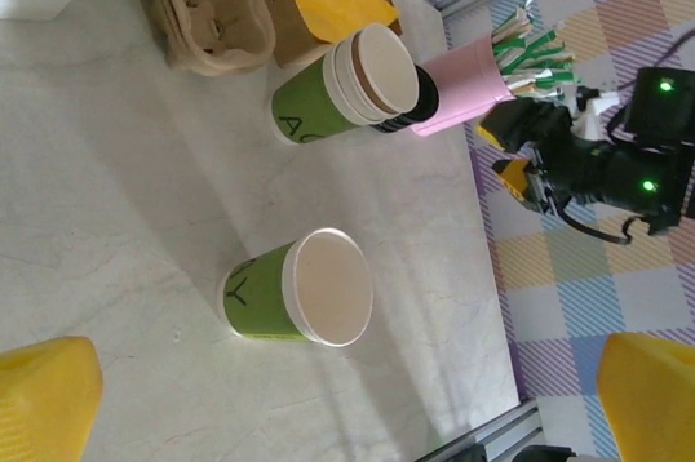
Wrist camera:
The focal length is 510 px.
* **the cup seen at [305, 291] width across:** 7.4 cm
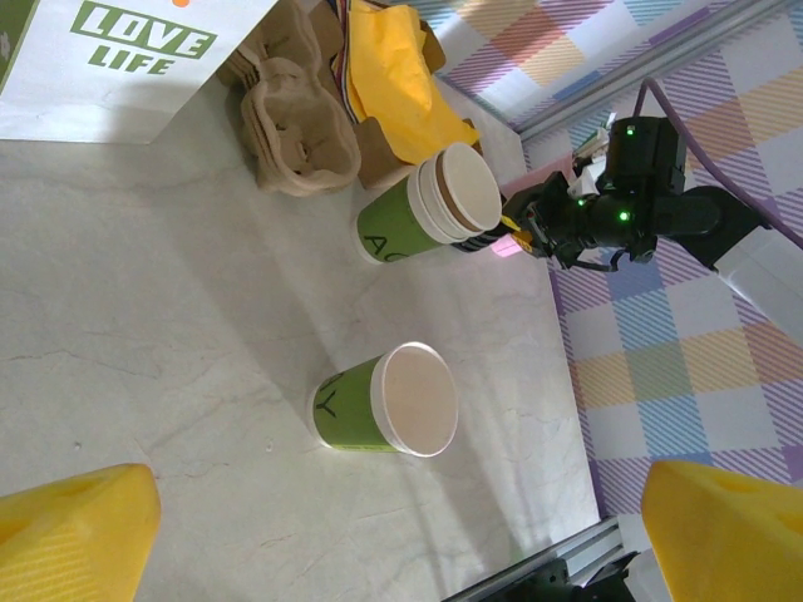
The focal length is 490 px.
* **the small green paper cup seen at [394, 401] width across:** 7.5 cm
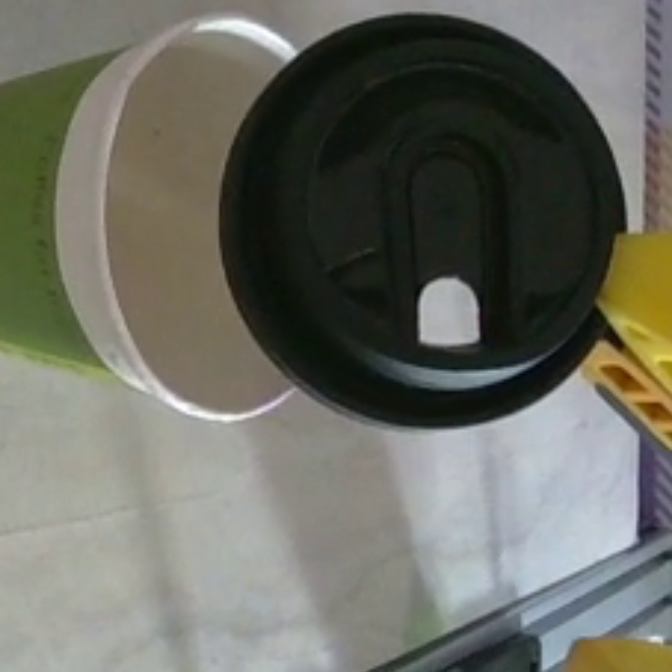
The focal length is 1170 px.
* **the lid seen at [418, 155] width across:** 8.2 cm
